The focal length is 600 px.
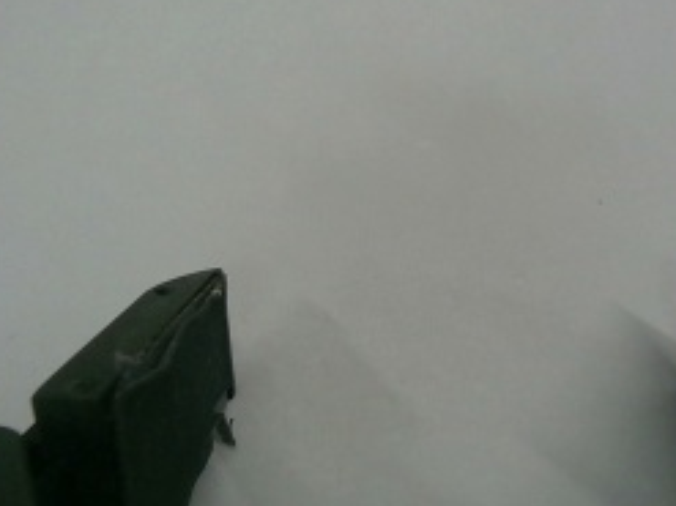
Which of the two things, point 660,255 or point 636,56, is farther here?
point 636,56

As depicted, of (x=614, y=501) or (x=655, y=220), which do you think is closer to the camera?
(x=614, y=501)

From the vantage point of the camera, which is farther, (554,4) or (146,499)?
(554,4)

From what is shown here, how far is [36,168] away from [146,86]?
3.1 centimetres

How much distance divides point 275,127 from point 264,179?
14 millimetres

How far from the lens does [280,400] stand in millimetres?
105

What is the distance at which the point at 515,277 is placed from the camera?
11.2cm

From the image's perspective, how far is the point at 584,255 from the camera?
0.112 meters

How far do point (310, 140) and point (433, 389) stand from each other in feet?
0.203

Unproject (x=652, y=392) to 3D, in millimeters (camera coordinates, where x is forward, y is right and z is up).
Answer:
(98, 55, -24)

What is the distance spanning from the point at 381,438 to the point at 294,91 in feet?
0.271

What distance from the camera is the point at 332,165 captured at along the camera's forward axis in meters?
0.130

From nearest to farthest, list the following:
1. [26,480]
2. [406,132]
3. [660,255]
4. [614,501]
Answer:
1. [26,480]
2. [614,501]
3. [660,255]
4. [406,132]

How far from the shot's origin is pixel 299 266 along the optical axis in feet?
0.386

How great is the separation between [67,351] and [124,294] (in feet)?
0.046

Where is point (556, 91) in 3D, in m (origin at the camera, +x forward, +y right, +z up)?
(0.134, 0.051, 0.038)

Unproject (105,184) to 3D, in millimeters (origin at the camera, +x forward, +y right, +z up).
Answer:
(133, -48, 14)

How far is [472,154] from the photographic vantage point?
128mm

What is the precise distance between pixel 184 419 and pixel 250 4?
0.119 metres

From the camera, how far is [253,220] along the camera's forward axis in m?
0.124

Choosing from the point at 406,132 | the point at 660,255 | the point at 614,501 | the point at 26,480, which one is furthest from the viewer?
the point at 406,132

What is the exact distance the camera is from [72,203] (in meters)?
0.131

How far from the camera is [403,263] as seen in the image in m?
0.116
